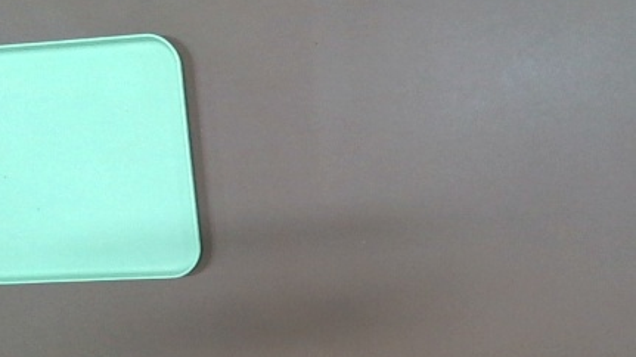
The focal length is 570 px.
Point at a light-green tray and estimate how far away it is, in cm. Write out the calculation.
Pixel: (47, 149)
Opposite edges: (45, 43), (53, 281)
Apparent span = √((53 - 45)² + (281 - 43)²) = 238 px
Physical span ≈ 26.7 cm
Distance = focal length × physical span / apparent span = 570 × 26.7 / 238 = 63.9 cm
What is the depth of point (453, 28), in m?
0.584
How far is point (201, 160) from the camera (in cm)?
62.9
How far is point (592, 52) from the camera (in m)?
0.577
